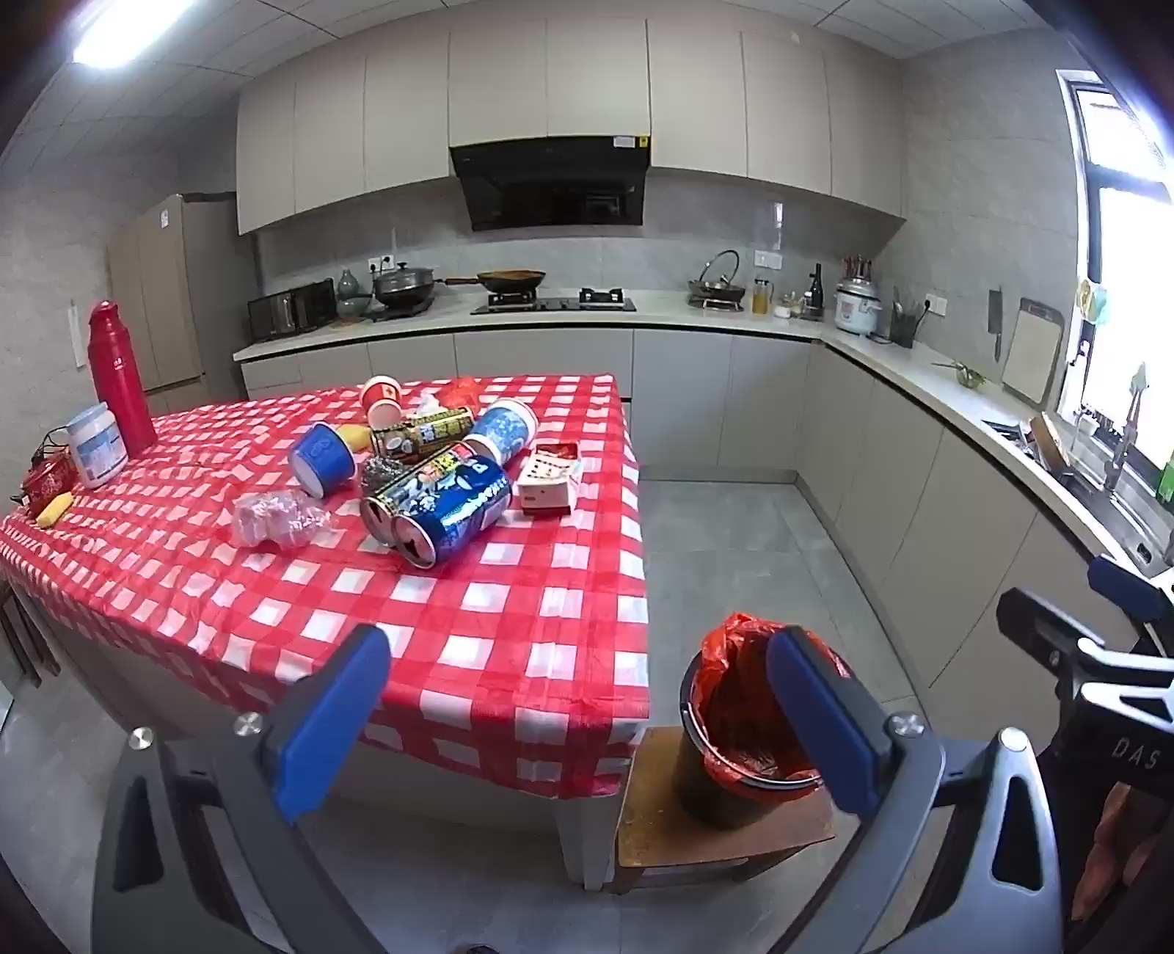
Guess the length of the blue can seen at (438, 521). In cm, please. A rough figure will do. around 12 cm
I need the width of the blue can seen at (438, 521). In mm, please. around 56 mm
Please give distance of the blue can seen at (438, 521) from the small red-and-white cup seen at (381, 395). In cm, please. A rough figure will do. around 37 cm
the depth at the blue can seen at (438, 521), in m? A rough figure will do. around 0.35 m
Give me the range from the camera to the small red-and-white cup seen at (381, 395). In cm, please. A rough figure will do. around 62 cm
